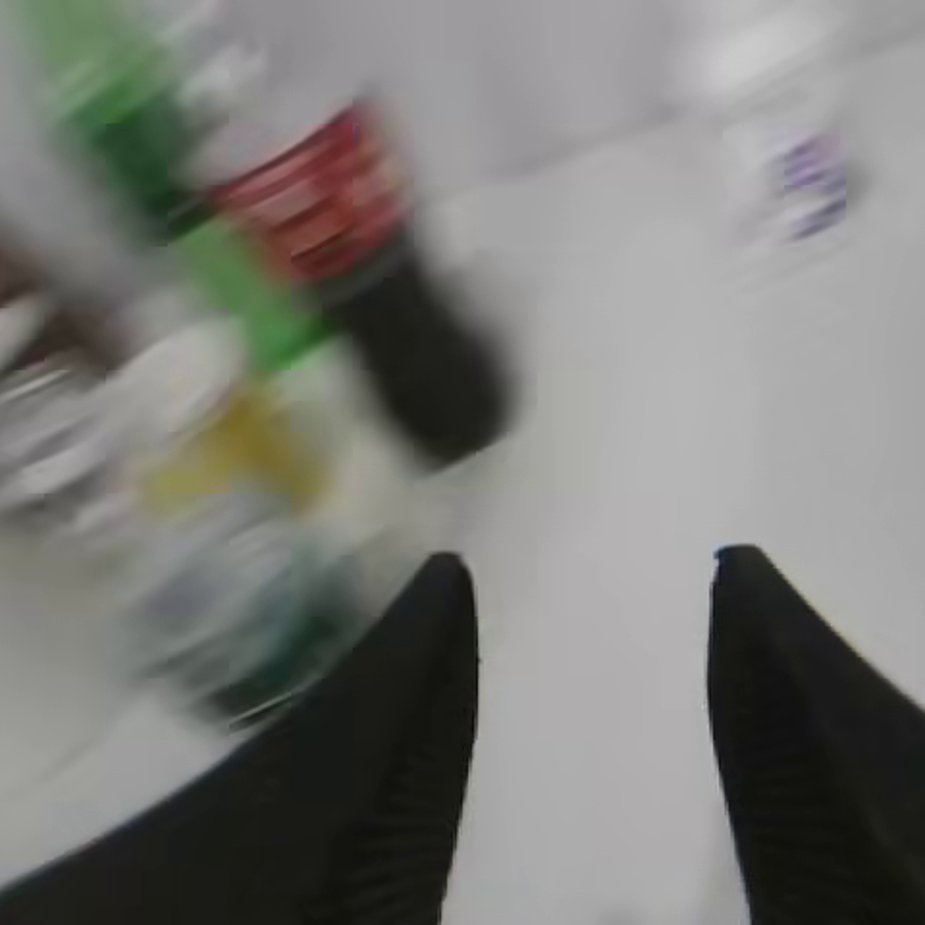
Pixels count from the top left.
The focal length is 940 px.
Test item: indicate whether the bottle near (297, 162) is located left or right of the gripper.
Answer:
Left for the bottle near (297, 162).
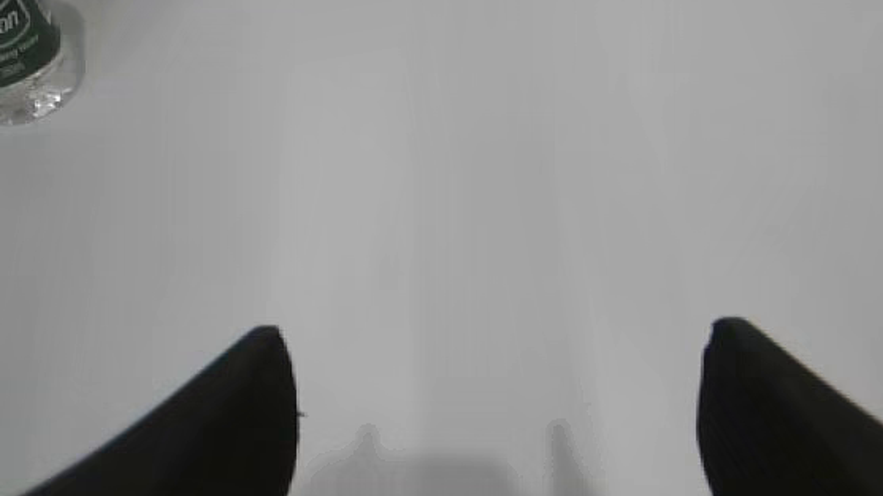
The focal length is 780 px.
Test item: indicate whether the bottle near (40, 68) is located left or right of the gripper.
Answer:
Left for the bottle near (40, 68).
